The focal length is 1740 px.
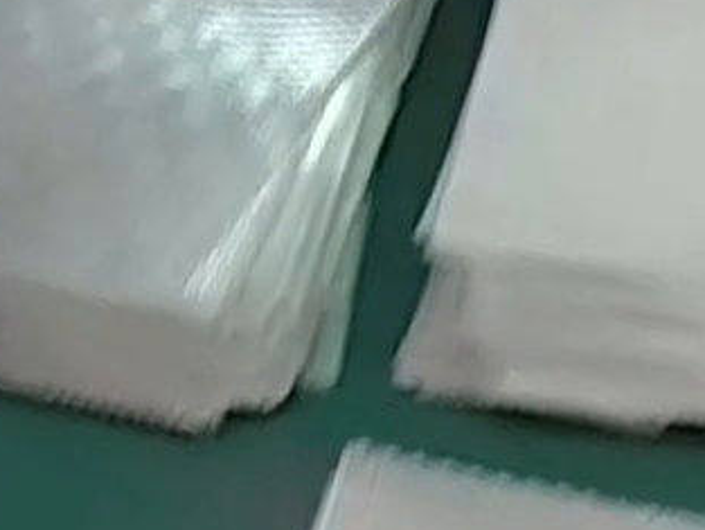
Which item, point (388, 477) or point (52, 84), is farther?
point (52, 84)

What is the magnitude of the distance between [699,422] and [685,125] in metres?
0.125

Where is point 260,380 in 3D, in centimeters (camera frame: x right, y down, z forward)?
(-3.3, 4.1, 62.5)

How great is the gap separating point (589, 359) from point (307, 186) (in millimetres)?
120

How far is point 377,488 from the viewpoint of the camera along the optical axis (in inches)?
23.94

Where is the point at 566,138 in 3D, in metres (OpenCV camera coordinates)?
(0.080, -0.048, 0.675)

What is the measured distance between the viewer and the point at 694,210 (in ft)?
2.173

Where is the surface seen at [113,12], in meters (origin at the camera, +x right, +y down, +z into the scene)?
(-0.100, -0.106, 0.722)

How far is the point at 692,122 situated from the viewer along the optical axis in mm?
689

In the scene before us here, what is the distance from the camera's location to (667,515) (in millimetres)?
605

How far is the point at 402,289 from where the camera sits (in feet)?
2.298

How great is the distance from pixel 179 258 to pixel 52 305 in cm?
4.9

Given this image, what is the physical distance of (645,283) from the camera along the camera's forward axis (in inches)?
24.14

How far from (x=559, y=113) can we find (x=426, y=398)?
0.123 m

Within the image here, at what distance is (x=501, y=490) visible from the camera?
2.005 feet

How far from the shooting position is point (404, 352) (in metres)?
0.659

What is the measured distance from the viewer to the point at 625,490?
614 mm

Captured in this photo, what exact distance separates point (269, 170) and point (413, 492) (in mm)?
134

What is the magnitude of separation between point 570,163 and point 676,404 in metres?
0.103
